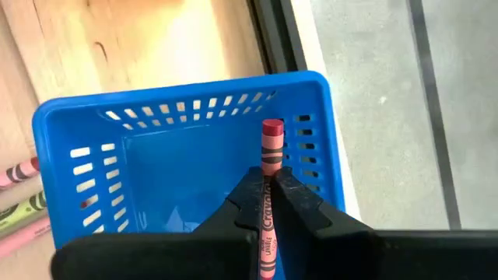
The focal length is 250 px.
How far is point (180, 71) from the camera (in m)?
0.15
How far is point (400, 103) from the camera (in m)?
1.17
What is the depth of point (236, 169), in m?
0.16
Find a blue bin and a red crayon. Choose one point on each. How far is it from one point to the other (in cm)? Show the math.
Blue bin: at (92, 194), depth: about 10.9 cm
Red crayon: at (269, 194), depth: about 9.9 cm
Gap in the image plane: about 7.6 cm
Depth gap = 10.9 - 9.9 = 1.0 cm
Straight-line distance = sqrt(gap in the image plane^2 + depth gap^2) = sqrt(7.6^2 + 1.0^2) = 7.7 cm
